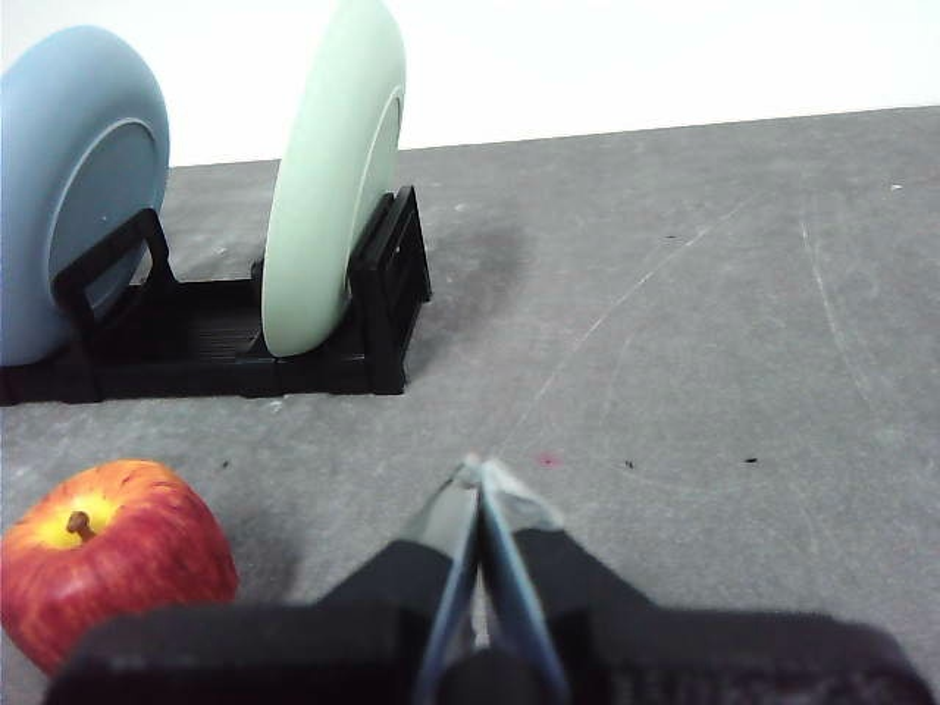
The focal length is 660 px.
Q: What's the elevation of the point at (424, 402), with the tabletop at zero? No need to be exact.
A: 0 cm
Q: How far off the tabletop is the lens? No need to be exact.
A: 22 cm
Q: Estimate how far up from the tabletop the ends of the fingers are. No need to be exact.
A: 12 cm
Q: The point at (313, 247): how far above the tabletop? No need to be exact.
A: 10 cm
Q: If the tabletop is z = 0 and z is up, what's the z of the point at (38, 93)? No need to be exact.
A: 17 cm
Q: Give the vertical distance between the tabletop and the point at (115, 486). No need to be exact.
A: 7 cm
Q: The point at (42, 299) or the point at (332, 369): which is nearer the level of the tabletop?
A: the point at (332, 369)
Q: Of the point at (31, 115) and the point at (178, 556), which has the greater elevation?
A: the point at (31, 115)
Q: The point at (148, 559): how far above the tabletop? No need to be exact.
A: 6 cm
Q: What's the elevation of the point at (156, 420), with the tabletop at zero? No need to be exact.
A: 0 cm
